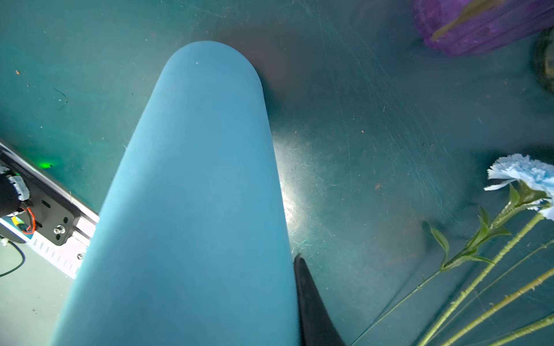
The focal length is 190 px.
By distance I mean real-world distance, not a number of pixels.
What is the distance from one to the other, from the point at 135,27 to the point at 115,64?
0.05 m

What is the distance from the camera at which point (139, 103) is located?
24.8cm

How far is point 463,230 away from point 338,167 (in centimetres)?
17.2

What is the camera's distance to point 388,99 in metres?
0.22

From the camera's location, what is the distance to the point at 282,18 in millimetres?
209

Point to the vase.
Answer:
(195, 180)

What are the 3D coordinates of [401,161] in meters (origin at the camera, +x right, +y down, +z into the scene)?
(0.147, -0.003, 0.229)

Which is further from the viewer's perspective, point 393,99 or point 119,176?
point 393,99

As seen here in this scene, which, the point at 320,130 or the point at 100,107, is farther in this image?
the point at 100,107

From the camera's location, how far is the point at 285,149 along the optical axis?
0.24 meters

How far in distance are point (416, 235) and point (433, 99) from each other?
155mm

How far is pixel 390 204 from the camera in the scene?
242 mm

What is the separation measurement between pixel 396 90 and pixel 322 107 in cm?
8.1

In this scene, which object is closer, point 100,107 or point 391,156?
point 391,156

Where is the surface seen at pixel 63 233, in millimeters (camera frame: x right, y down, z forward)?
(-318, 97, 288)

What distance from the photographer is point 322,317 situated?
0.194 feet

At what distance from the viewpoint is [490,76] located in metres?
0.20

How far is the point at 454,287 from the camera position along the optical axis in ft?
0.84
